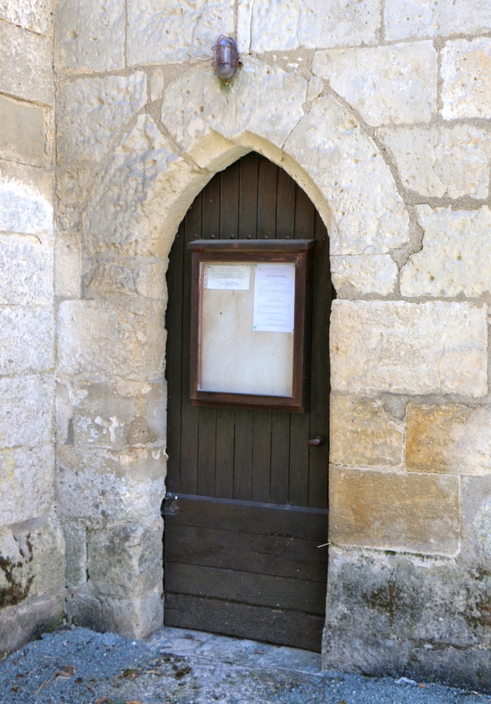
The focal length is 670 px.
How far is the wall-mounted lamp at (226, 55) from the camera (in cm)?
279.3
